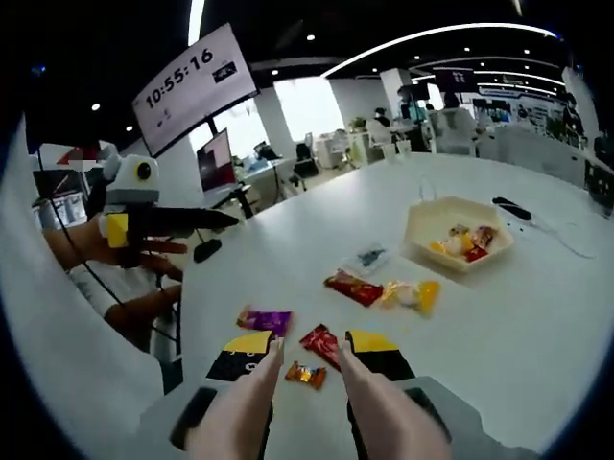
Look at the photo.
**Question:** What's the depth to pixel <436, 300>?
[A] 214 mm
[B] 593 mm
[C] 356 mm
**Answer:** [A] 214 mm

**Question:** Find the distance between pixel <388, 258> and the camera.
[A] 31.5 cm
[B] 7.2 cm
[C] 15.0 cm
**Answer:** [A] 31.5 cm

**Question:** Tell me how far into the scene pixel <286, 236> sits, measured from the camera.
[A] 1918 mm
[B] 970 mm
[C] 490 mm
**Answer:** [C] 490 mm

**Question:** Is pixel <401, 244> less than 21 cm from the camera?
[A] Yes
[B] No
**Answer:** [B] No

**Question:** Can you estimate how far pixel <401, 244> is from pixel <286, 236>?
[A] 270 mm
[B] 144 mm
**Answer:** [A] 270 mm

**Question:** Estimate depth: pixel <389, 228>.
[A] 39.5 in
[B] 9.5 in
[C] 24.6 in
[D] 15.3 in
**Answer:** [D] 15.3 in

